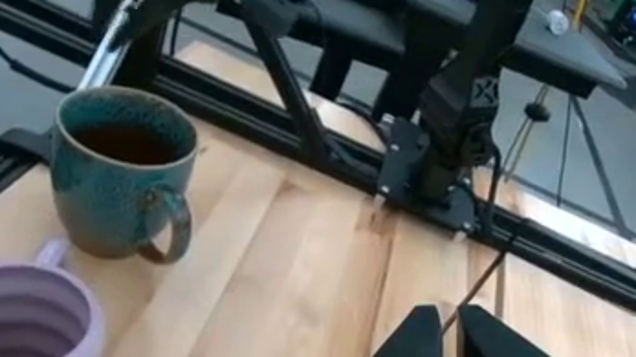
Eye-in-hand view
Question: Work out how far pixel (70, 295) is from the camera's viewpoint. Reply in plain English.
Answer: Looking through the camera, pixel (70, 295) is about 34.0 centimeters away.

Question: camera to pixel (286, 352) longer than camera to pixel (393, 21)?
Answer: No.

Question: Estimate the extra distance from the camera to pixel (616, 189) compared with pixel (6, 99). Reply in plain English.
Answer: The difference in camera distance, pixel (616, 189) minus pixel (6, 99), is 112.1 centimeters.

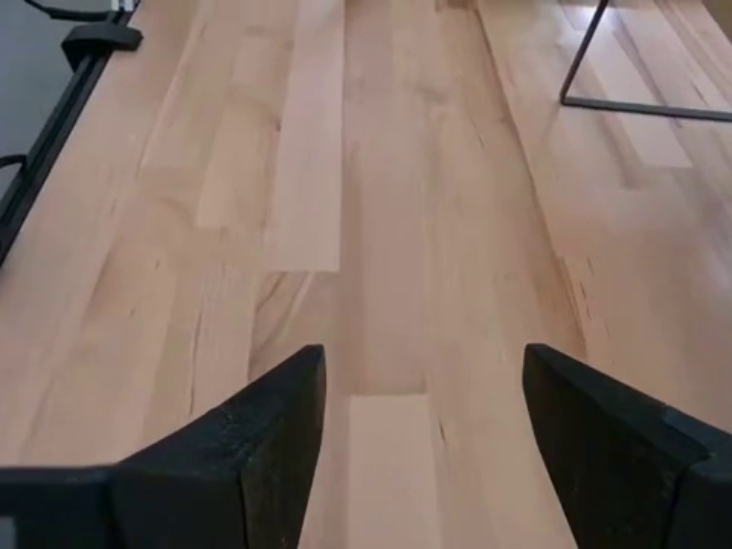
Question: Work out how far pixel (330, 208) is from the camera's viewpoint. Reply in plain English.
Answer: Looking through the camera, pixel (330, 208) is about 32.8 centimeters away.

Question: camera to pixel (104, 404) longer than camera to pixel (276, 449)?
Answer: Yes.

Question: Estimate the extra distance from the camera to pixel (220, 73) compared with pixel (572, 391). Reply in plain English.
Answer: The difference in camera distance, pixel (220, 73) minus pixel (572, 391), is 33.3 centimeters.

